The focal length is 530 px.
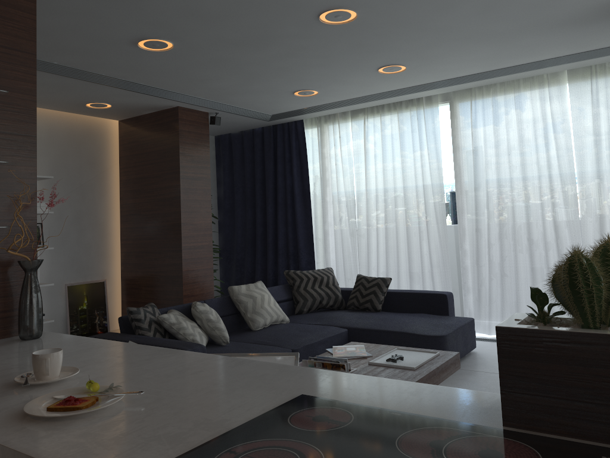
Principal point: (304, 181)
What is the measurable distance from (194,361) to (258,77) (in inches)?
133

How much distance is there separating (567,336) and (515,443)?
23cm

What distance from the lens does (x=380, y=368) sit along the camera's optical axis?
311 centimetres

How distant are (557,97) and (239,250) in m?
4.34

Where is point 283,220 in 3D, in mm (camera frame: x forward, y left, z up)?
(6843, 275, -506)

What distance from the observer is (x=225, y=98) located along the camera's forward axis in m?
5.44

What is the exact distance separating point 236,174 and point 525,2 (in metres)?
4.71

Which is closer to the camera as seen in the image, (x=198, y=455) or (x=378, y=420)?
(x=198, y=455)

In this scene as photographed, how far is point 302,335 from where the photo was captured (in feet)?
14.0

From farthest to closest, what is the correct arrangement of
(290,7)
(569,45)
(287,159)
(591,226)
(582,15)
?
(287,159), (591,226), (569,45), (582,15), (290,7)

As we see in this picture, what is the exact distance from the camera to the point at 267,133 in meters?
7.04

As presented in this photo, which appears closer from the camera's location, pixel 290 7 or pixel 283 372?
pixel 283 372

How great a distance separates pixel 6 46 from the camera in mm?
2444

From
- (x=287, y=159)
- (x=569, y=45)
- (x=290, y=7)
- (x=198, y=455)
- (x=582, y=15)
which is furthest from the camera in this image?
(x=287, y=159)

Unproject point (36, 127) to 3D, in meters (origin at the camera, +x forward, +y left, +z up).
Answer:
(2.53, 1.29, 0.26)

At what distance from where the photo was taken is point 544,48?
431 cm

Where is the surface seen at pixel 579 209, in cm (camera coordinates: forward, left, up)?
(490, -256, -25)

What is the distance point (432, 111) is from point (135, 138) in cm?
339

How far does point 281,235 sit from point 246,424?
18.6ft

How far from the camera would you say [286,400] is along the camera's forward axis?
1.32 metres

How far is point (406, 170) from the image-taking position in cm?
595

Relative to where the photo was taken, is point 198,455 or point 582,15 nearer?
point 198,455

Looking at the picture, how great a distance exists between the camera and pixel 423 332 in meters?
4.28
